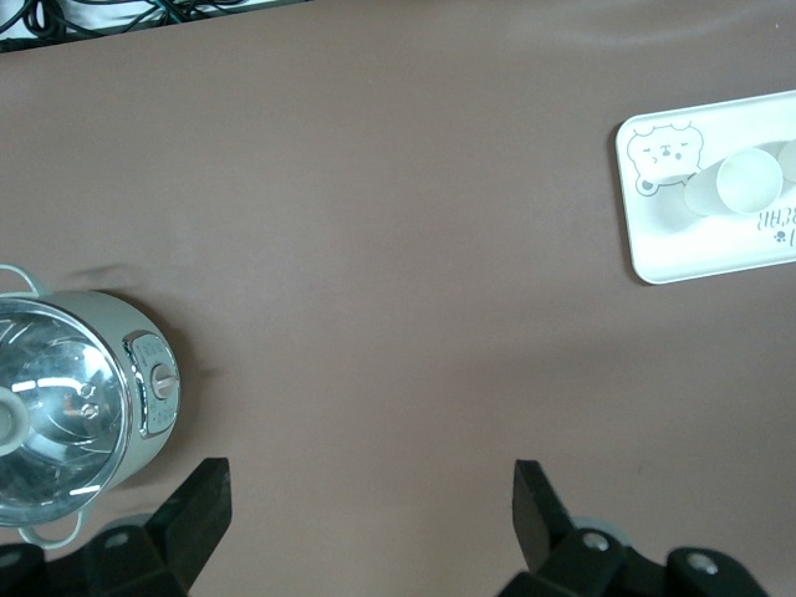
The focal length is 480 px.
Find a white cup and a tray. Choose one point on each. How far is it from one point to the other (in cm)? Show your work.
White cup: pixel (744, 183), depth ≈ 57.2 cm
Tray: pixel (664, 148), depth ≈ 62.9 cm
Offset in the image plane ≈ 8.8 cm
Depth offset = 62.9 - 57.2 = 5.7 cm
Distance = √(offset in the image plane² + depth offset²) = √(8.8² + 5.7²) = 10.5 cm
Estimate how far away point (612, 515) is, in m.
0.653
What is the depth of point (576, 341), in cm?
64.1
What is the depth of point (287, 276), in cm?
62.9
